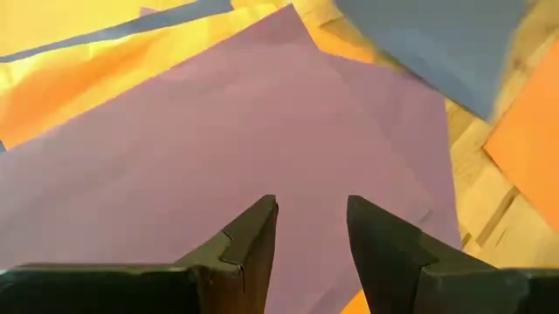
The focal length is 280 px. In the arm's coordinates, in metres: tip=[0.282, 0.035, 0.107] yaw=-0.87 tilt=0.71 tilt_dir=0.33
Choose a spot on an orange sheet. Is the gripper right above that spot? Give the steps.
Orange sheet: pixel (521, 145)
Spot straight below the gripper: (252, 228)
Offset right in the picture ≈ 0.308 m
Offset up in the picture ≈ 0.097 m
Picture right, in the arm's axes = (cos(yaw), sin(yaw)) = (cos(-0.87), sin(-0.87)) = (0.645, -0.764)
Picture up, in the arm's axes = (-sin(yaw), cos(yaw)) = (0.764, 0.645)
Move = offset right × picture right + offset up × picture up = 0.308 × (0.645, -0.764) + 0.097 × (0.764, 0.645) = (0.273, -0.173) m
New position = tip + move = (0.282, 0.035) + (0.273, -0.173) = (0.555, -0.138) m
Length of the move = √(0.273² + (-0.173)²) = 0.323 m
Lined up (within 0.02 m)? 0.323 ≥ 0.02, so no
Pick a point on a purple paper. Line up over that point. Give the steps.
Purple paper: pixel (251, 126)
Spot straight below the gripper: (252, 228)
Offset right in the picture ≈ -0.003 m
Offset up in the picture ≈ 0.081 m
Picture right, in the arm's axes = (cos(yaw), sin(yaw)) = (cos(-0.87), sin(-0.87)) = (0.645, -0.764)
Picture up, in the arm's axes = (-sin(yaw), cos(yaw)) = (0.764, 0.645)
Move = offset right × picture right + offset up × picture up = -0.003 × (0.645, -0.764) + 0.081 × (0.764, 0.645) = (0.060, 0.055) m
New position = tip + move = (0.282, 0.035) + (0.060, 0.055) = (0.342, 0.090) m
Length of the move = √(0.060² + 0.055²) = 0.081 m
Lined up before the move (within 0.02 m)? 0.081 ≥ 0.02, so no
